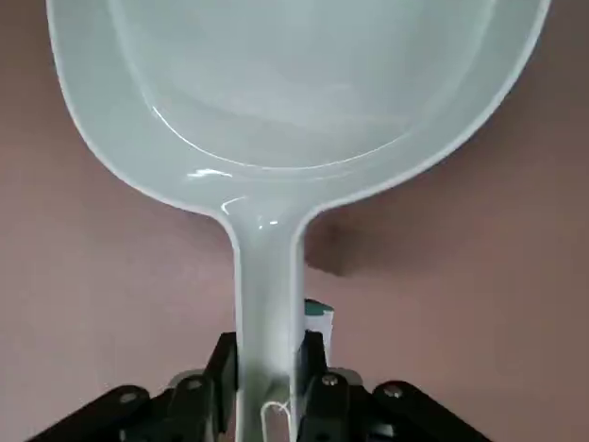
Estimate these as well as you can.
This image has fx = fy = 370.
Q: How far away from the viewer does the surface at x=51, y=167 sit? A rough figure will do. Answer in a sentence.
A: Looking through the camera, the surface at x=51, y=167 is about 24 cm away.
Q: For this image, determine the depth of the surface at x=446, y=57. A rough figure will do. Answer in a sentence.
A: Looking through the camera, the surface at x=446, y=57 is about 16 cm away.
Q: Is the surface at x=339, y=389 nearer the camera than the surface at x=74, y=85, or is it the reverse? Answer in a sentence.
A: Between the surface at x=339, y=389 and the surface at x=74, y=85, the one more in the foreground is the surface at x=339, y=389.
